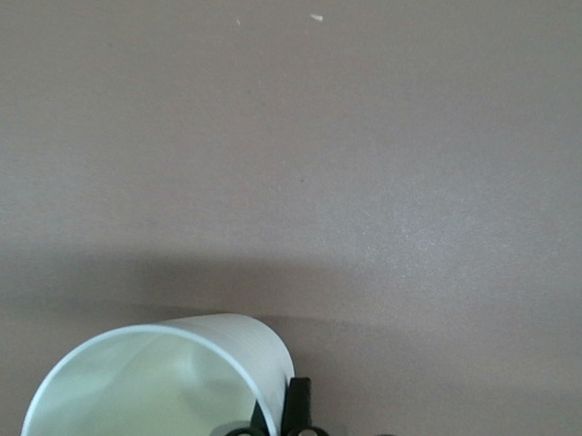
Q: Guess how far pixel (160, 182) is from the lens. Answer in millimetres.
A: 220 mm.
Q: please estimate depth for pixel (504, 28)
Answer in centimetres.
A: 21.9 cm.
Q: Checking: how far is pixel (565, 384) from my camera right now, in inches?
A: 7.9 in.
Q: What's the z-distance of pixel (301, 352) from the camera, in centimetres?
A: 20.9 cm.
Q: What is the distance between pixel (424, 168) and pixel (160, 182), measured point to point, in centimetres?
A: 12.9 cm.
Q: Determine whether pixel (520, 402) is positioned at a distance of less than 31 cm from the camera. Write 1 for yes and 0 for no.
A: 1
